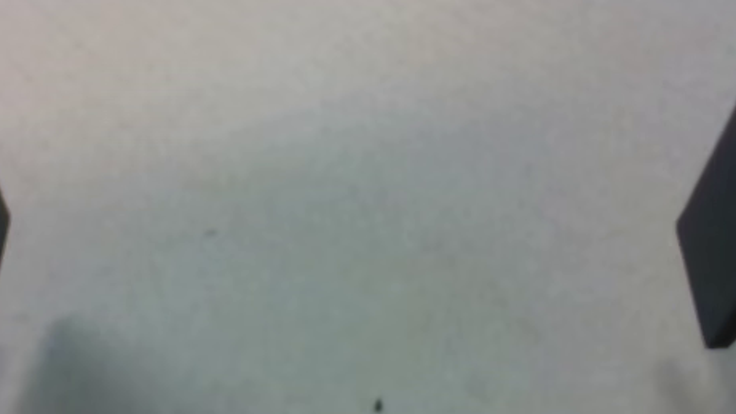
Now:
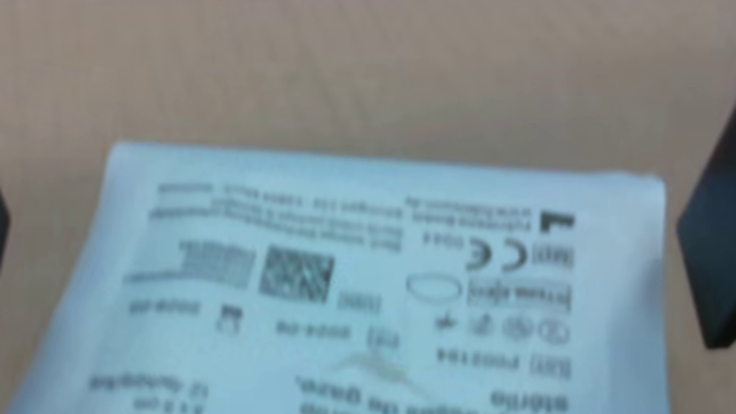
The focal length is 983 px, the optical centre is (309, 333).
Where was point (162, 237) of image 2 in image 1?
out of view
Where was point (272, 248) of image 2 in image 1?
out of view
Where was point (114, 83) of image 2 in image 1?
out of view
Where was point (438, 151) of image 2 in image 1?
out of view
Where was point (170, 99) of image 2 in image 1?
out of view
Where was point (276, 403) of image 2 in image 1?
out of view
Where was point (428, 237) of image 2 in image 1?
out of view
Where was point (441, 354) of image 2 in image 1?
out of view
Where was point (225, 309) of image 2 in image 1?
out of view
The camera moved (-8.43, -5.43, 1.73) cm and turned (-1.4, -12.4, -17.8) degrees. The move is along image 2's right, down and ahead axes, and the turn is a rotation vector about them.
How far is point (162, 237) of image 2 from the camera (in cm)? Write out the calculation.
In image 1: out of view, so can't triangulate
Depth by eye ≈ 12.3 cm
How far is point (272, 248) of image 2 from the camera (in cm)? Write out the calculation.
In image 1: out of view, so can't triangulate
Depth by eye ≈ 12.1 cm
